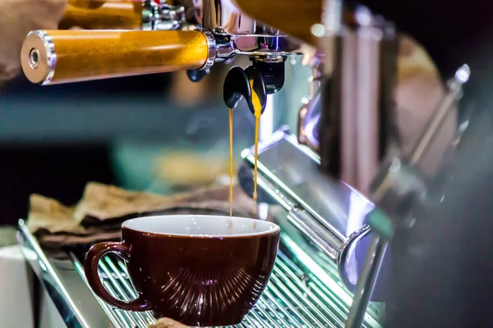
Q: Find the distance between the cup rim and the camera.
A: 55.5 cm
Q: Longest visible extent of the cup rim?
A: 10.0 cm
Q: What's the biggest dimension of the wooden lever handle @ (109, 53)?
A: 10.5 cm
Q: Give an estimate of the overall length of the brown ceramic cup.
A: 11.6 cm
